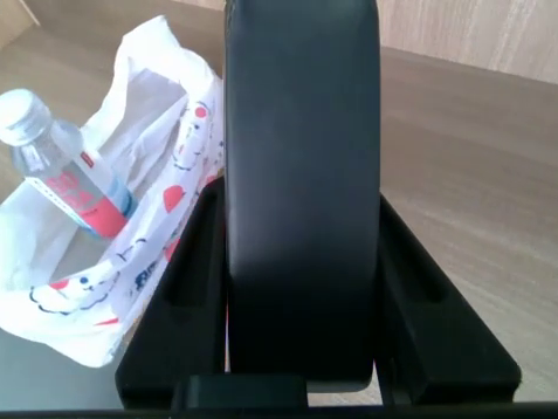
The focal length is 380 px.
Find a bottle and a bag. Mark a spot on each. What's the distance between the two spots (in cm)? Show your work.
Bottle: at (63, 169), depth ~ 29.4 cm
Bag: at (93, 302), depth ~ 30.7 cm
Gap across the image ~ 10.7 cm
Depth gap = 30.7 - 29.4 = 1.3 cm
Distance = sqrt(gap across the image**2 + depth gap**2) = sqrt(10.7**2 + 1.3**2) = 10.8 cm
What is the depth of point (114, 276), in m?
0.31
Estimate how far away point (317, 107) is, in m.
0.08
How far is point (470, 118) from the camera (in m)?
0.43
